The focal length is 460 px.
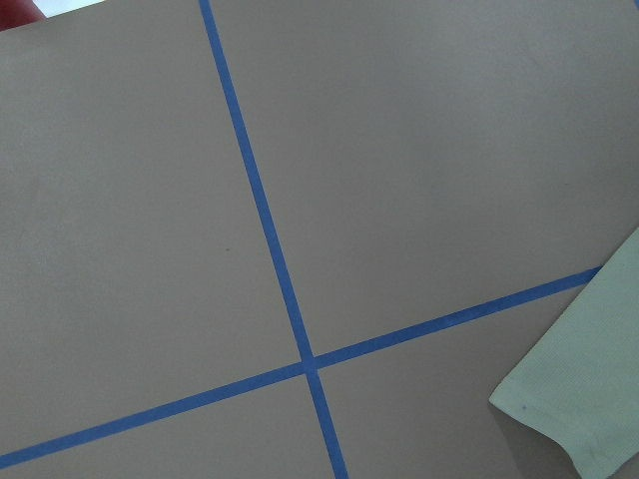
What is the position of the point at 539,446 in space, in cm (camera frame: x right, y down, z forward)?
(16.8, 15.6, 35.4)

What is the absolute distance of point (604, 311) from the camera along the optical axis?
37.3 cm

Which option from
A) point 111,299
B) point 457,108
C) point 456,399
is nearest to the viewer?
point 456,399

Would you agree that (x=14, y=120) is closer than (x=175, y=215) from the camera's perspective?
No

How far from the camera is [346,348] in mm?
377

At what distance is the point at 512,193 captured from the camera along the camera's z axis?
1.317 ft

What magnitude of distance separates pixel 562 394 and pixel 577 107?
0.251 m

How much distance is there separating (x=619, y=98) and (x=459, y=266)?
21.8 centimetres

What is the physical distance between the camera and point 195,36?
17.72 inches

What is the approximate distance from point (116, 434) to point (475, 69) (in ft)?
1.452

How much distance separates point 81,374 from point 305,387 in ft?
0.604

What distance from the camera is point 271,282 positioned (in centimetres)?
39.1

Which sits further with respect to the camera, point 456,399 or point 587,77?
point 587,77

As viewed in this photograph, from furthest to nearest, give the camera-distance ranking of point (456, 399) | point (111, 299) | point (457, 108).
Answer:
1. point (457, 108)
2. point (111, 299)
3. point (456, 399)

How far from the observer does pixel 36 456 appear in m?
0.367

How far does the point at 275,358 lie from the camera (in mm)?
377

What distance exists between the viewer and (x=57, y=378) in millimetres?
380

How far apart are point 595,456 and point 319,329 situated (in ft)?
0.742

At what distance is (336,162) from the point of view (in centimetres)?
41.5

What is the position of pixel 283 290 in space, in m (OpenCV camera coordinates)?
(-0.031, 0.041, 0.390)

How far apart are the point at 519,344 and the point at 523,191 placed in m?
0.131

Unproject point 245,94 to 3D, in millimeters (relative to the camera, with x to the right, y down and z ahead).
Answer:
(-70, -138, 434)

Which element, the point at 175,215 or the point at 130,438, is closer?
the point at 130,438
